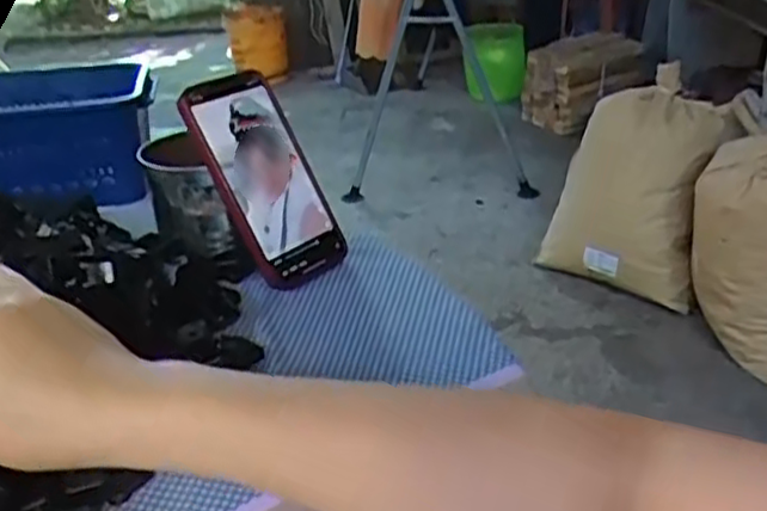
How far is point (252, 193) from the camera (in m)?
0.591
